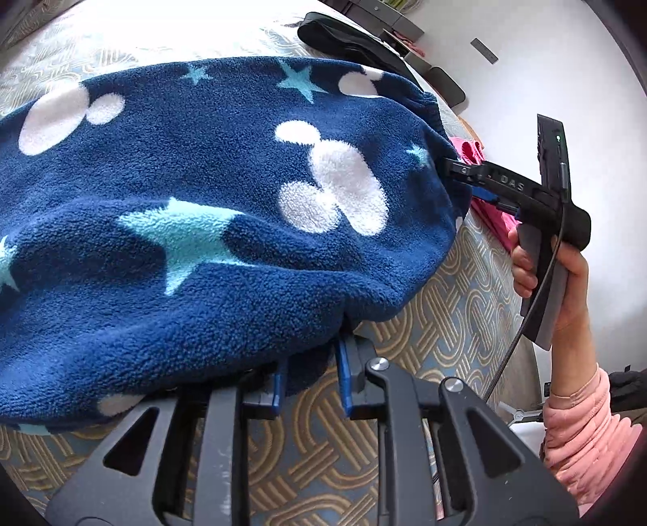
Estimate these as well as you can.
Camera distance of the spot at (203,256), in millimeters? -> 93 mm.
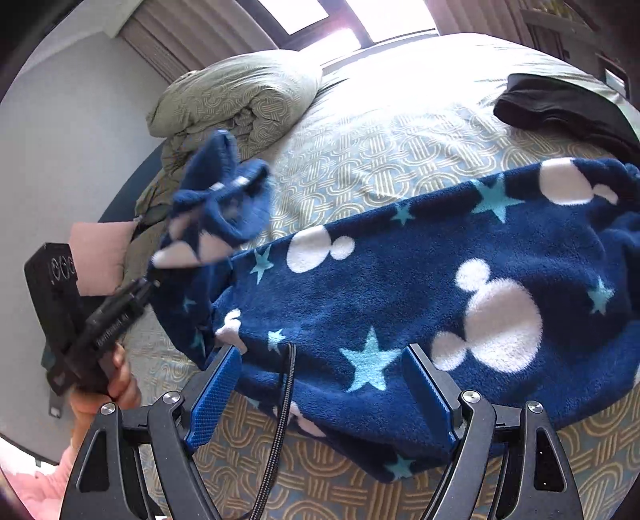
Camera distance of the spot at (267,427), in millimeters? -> 225 mm.
